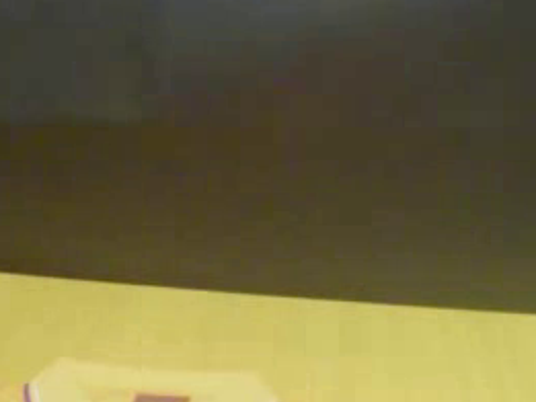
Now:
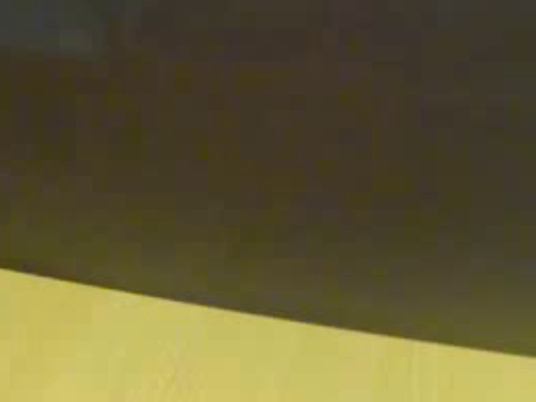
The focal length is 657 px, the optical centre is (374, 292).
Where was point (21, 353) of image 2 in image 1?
[92, 326]
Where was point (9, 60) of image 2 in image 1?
[73, 126]
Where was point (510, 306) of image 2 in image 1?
[429, 272]
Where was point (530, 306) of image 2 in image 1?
[443, 271]
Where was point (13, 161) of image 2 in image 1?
[76, 196]
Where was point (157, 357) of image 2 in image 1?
[189, 323]
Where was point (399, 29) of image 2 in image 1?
[330, 93]
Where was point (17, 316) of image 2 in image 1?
[83, 306]
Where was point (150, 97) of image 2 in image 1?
[175, 147]
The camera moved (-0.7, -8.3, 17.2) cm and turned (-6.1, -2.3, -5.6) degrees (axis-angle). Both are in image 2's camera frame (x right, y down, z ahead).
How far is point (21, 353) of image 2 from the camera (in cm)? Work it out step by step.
In image 1: (92, 326)
Lens distortion: too large to triangulate
Depth ≈ 33.6 cm
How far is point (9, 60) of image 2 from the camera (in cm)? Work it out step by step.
In image 1: (73, 126)
Lens distortion: too large to triangulate
Depth ≈ 30.3 cm
